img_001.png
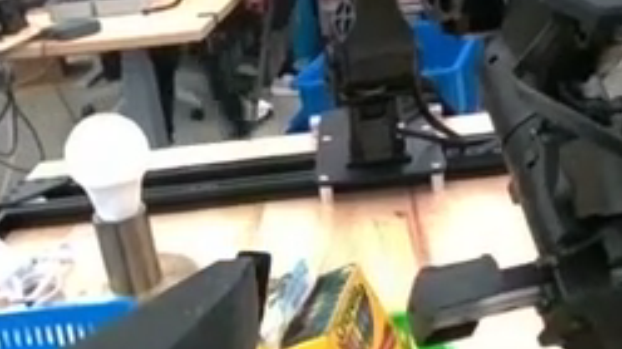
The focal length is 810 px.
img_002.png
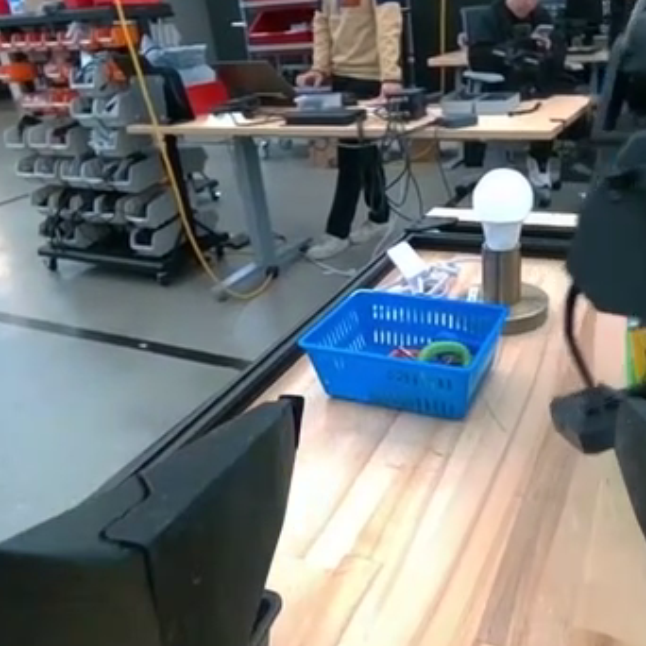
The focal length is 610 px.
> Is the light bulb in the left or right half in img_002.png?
right
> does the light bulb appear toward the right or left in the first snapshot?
left
